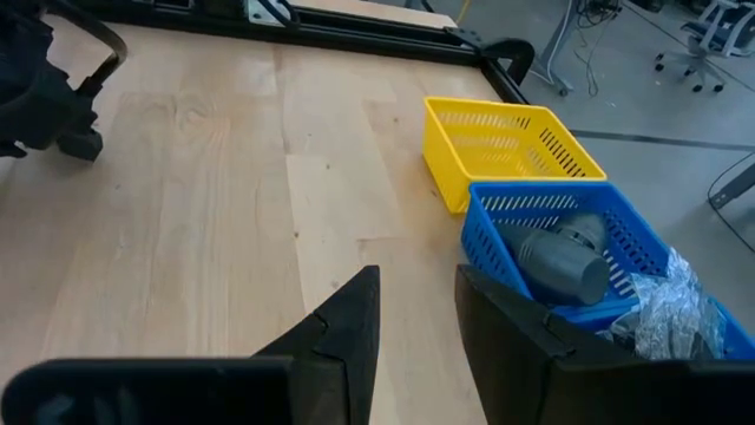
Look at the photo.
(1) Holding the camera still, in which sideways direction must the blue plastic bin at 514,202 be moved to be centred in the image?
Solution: Left.
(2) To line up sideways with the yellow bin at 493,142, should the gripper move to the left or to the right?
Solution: Right.
